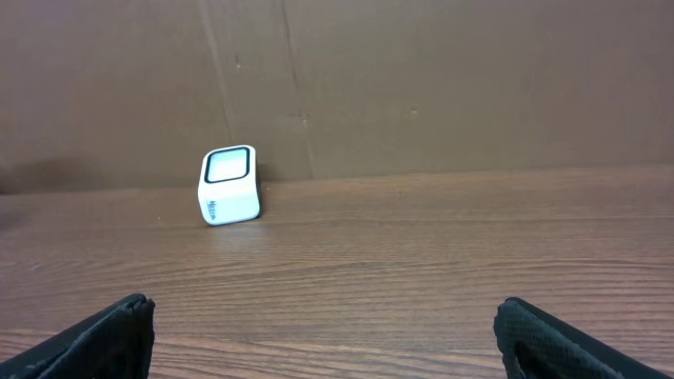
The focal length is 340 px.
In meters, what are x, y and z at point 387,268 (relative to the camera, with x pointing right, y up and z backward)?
(0.061, -0.093, -0.391)

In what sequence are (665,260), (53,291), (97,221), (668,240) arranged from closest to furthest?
(665,260) → (668,240) → (53,291) → (97,221)

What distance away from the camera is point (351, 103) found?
0.587m

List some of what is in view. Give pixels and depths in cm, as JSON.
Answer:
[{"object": "scanner", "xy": [229, 184], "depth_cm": 52.3}, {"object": "brown wall", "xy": [422, 85], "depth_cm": 55.4}]

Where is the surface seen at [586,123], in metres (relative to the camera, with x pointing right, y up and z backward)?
(0.398, 0.102, -0.534)

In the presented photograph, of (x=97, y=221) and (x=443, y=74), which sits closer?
(x=443, y=74)

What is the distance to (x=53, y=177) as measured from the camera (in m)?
0.794

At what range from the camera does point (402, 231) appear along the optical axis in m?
0.458

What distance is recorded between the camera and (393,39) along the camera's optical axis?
0.531m

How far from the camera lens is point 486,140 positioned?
57.3cm

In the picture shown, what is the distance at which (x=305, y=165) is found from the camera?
2.142 feet

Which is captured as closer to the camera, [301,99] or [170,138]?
[301,99]

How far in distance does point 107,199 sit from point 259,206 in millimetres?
390

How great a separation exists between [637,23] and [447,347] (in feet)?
1.700

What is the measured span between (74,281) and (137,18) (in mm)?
442

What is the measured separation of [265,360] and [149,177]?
1.902ft

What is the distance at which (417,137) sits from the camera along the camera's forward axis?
0.591m

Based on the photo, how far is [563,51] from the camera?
1.630 ft
